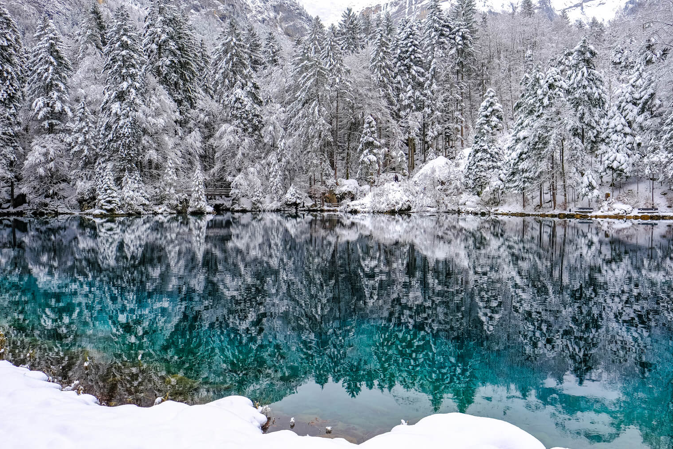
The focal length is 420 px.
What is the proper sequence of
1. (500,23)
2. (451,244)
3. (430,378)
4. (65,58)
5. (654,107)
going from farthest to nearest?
(500,23) → (65,58) → (654,107) → (451,244) → (430,378)

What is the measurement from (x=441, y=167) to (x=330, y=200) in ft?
40.6

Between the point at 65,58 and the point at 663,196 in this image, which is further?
the point at 65,58

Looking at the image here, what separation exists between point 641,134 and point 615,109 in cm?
302

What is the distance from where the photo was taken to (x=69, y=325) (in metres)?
9.86

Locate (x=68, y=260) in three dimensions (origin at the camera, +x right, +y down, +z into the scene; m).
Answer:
(-11.32, 1.54, 17.86)

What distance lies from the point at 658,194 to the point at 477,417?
40131mm

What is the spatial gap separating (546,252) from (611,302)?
7668mm

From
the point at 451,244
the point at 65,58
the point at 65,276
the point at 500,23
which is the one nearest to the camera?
the point at 65,276

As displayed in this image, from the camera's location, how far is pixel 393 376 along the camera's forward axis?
7.29 metres

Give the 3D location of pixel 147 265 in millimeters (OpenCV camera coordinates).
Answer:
(-7425, 1625, 16657)

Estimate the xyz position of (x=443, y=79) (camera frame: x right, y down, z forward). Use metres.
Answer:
(12.55, -16.94, 49.55)

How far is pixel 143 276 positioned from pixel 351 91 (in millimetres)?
35261

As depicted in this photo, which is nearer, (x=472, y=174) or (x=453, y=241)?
(x=453, y=241)

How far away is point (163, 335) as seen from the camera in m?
9.31

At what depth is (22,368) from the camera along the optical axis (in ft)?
22.0

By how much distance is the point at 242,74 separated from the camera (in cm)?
4652

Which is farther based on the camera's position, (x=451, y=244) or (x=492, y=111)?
(x=492, y=111)

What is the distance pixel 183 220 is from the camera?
35.9 m

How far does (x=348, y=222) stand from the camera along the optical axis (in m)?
33.9

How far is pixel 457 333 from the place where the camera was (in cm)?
912

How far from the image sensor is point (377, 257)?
18093 millimetres

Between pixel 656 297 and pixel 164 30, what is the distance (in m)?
47.3
